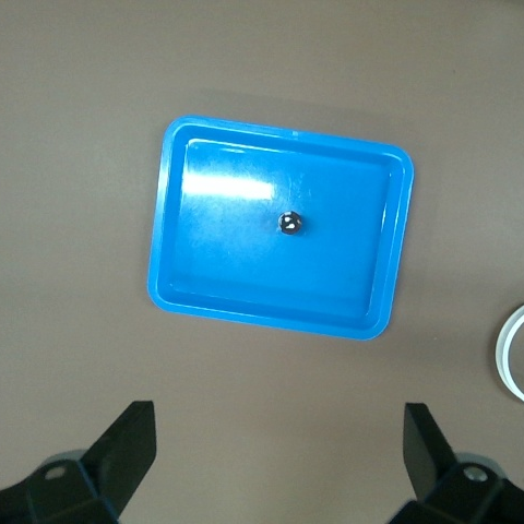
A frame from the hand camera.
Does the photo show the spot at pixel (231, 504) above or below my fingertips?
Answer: below
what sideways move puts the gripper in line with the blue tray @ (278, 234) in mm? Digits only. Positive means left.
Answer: +28
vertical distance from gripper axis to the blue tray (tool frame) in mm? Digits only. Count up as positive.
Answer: +70
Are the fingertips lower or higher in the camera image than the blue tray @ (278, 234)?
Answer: lower
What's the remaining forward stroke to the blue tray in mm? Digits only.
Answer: 437
